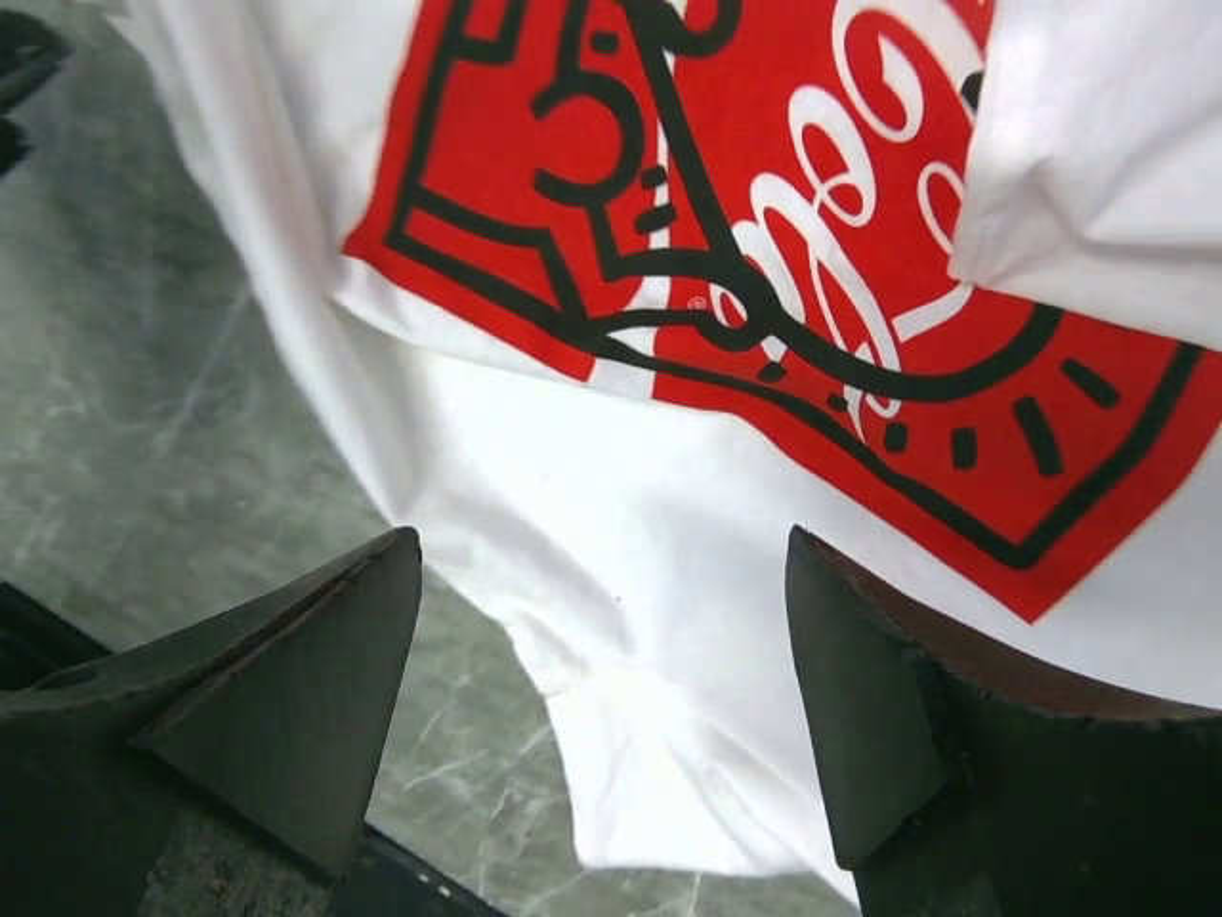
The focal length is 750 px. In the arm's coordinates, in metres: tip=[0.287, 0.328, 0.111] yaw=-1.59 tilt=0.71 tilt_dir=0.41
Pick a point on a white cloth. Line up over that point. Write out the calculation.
White cloth: at (1093, 205)
Where the gripper would land: (714, 444)
Error right in the picture ≈ 0.090 m
Error up in the picture ≈ 0.068 m
Picture right, in the arm's axes = (cos(yaw), sin(yaw)) = (cos(-1.59), sin(-1.59)) = (-0.019, -1.000)
Picture up, in the arm's axes = (-sin(yaw), cos(yaw)) = (1.000, -0.019)
Move = error right × picture right + error up × picture up = 0.090 × (-0.019, -1.000) + 0.068 × (1.000, -0.019) = (0.066, -0.091) m
Goal = tip + move = (0.287, 0.328) + (0.066, -0.091) = (0.353, 0.237) m
Distance to move = √(0.066² + (-0.091)²) = 0.112 m
Lined up before moving (within 0.02 m)? 0.112 ≥ 0.02, so no
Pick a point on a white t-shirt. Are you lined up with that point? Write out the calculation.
White t-shirt: at (558, 199)
Where the gripper would land: (714, 444)
Error right in the picture ≈ -0.051 m
Error up in the picture ≈ 0.074 m
Picture right, in the arm's axes = (cos(yaw), sin(yaw)) = (cos(-1.59), sin(-1.59)) = (-0.019, -1.000)
Picture up, in the arm's axes = (-sin(yaw), cos(yaw)) = (1.000, -0.019)
Move = error right × picture right + error up × picture up = -0.051 × (-0.019, -1.000) + 0.074 × (1.000, -0.019) = (0.075, 0.050) m
Goal = tip + move = (0.287, 0.328) + (0.075, 0.050) = (0.362, 0.378) m
Distance to move = √(0.075² + 0.050²) = 0.090 m
Lined up (within 0.02 m)? 0.090 ≥ 0.02, so no
